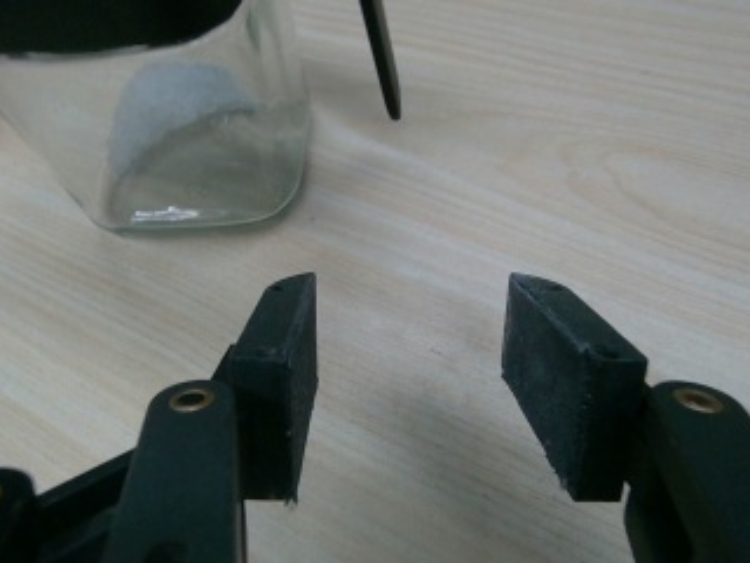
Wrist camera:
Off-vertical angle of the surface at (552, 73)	90°
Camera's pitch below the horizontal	58°
